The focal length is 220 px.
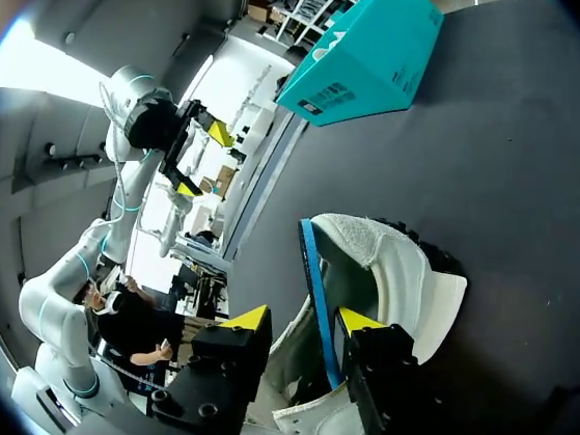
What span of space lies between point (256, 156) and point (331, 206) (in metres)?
1.389

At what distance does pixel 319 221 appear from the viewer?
0.124 metres

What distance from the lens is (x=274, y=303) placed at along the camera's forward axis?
1.306ft

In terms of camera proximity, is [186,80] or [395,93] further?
[186,80]

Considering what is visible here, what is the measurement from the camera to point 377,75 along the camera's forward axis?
0.228 meters

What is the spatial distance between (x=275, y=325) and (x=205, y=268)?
1961mm

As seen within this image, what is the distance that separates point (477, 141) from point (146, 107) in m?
0.411

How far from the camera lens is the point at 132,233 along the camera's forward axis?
0.576 meters

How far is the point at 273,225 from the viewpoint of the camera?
579 mm

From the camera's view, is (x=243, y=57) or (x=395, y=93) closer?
(x=395, y=93)

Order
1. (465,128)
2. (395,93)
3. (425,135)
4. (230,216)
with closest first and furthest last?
(465,128) → (425,135) → (395,93) → (230,216)

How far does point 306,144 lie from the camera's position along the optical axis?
0.607 meters

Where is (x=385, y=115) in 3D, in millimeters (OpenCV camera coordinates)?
(152, -168, 304)

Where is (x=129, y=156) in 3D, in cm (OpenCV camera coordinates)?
(-36.3, -14.1, 37.9)

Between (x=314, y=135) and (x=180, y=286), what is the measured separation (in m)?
5.304

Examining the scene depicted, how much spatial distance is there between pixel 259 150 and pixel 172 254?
126.4 cm

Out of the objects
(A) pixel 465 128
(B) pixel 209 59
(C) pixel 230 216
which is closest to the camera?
(A) pixel 465 128

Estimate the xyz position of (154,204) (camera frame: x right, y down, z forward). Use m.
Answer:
(-3.051, -0.332, 4.208)

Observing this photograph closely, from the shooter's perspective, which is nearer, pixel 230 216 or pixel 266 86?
pixel 230 216

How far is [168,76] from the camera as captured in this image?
341.5cm

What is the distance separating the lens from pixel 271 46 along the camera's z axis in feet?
12.065

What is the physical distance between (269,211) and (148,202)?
185.36 inches

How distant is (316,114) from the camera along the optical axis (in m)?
0.490
